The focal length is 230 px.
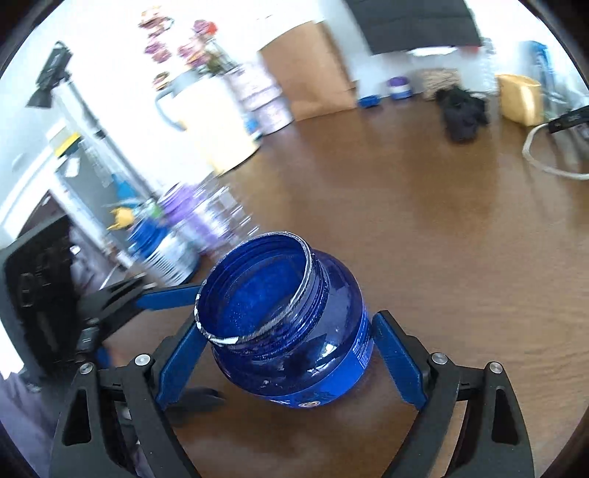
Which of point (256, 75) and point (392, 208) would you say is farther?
point (256, 75)

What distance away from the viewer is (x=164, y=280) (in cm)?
27.5

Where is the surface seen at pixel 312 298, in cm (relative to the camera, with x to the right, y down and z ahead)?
(0.8, 1.9, 8.4)

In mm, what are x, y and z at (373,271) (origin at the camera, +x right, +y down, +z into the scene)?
(63, 18, 167)

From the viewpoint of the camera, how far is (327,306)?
0.297 ft

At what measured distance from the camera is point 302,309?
0.08 m

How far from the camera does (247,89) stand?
1.658 ft

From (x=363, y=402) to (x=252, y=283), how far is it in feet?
0.33

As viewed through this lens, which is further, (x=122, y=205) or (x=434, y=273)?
(x=122, y=205)

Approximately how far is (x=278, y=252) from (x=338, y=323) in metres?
0.05

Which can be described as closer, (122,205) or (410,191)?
(410,191)

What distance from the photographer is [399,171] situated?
0.23 metres

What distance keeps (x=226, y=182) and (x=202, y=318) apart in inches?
17.34

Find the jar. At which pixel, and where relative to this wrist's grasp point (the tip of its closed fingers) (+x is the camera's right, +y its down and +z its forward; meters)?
(294, 338), offset (0.000, -0.003, -0.048)

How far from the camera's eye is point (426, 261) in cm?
14.9

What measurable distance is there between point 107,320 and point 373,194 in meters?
0.28

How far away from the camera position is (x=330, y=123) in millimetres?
456

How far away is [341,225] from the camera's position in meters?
0.22
